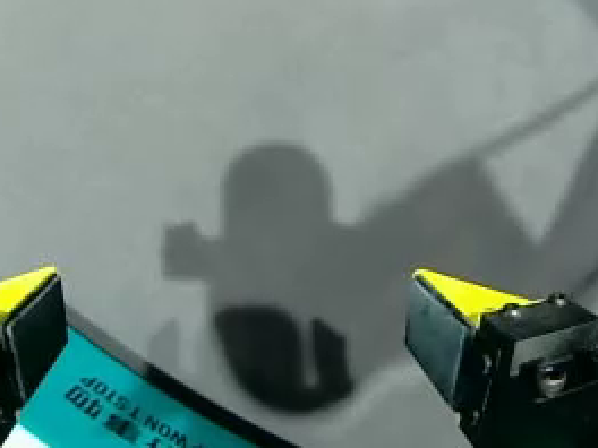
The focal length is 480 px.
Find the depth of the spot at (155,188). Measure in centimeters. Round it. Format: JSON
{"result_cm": 31}

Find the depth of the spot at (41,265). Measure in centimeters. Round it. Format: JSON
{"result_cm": 30}

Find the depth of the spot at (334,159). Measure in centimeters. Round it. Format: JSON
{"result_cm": 32}

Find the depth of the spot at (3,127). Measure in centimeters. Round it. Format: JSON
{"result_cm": 30}

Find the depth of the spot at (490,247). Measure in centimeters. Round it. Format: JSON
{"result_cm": 33}

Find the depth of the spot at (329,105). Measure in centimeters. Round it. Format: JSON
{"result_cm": 32}

